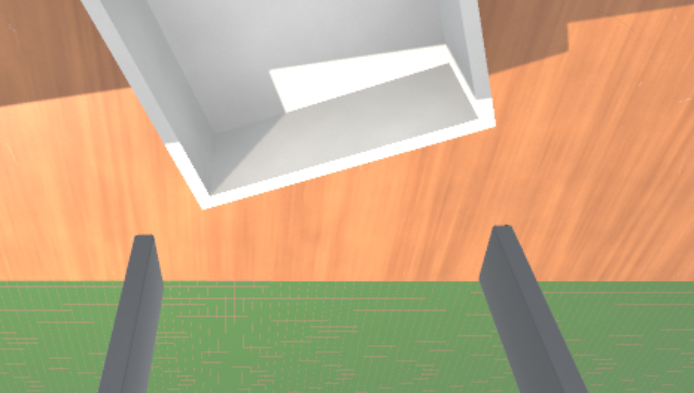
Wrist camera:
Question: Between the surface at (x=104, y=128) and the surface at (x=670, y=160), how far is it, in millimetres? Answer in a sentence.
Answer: Going straight from the surface at (x=670, y=160) to the surface at (x=104, y=128) covers 276 millimetres.

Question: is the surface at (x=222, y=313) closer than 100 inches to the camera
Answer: yes

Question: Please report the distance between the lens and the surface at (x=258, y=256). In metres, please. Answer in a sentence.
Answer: Along the camera's viewing axis, the surface at (x=258, y=256) is 0.331 metres out.

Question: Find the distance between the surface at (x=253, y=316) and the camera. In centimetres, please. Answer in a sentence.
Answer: The depth of the surface at (x=253, y=316) is 167.1 centimetres.

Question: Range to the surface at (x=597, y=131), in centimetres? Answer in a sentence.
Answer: Relative to the camera, the surface at (x=597, y=131) sits at a depth of 30.2 centimetres.

